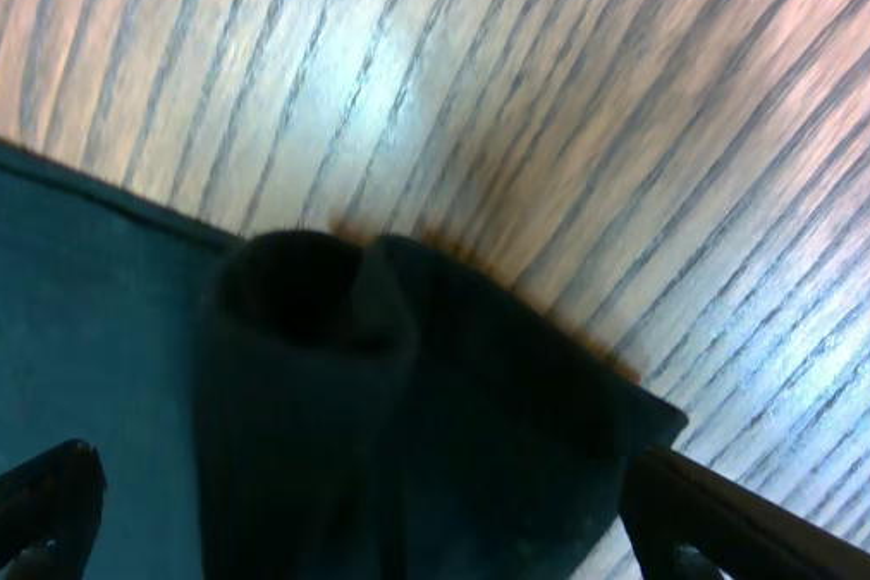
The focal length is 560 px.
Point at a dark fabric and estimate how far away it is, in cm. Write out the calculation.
Pixel: (418, 432)
Edge pixels: (196, 405), (667, 405)
Size in the image = 667 − 196 = 471 px
Real size ≈ 11.0 cm
Depth = focal length × real size ÷ size in the image = 560 × 11.0 ÷ 471 = 13.1 cm
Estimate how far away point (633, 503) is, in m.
0.09
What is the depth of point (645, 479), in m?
0.09
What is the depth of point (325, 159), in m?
0.12
